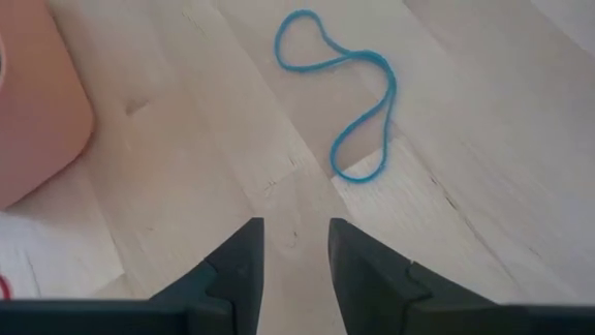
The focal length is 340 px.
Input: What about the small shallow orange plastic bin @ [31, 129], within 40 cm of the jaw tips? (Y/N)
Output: Y
